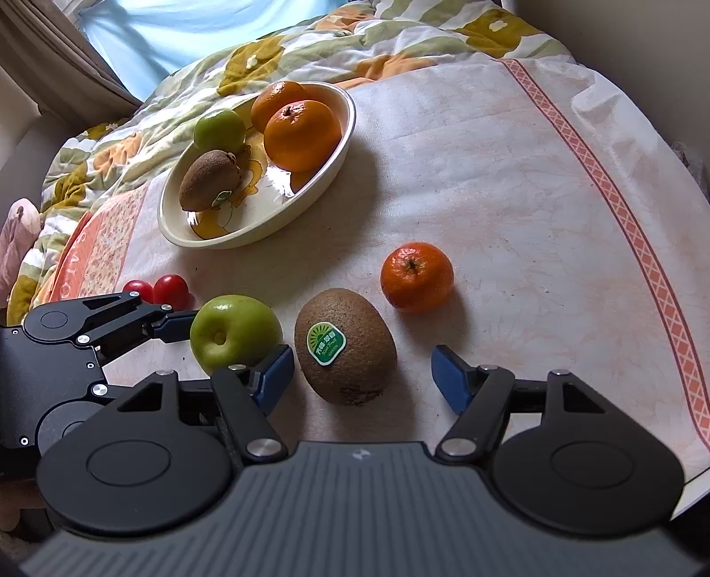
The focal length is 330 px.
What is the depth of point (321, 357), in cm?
14.9
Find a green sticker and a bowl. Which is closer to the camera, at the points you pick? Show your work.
Green sticker: pixel (324, 339), depth ≈ 15.2 cm
Bowl: pixel (274, 197), depth ≈ 25.8 cm
Comparison: 15.2 < 25.8
Closer: green sticker
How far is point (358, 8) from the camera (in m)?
0.882
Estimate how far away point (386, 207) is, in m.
0.226
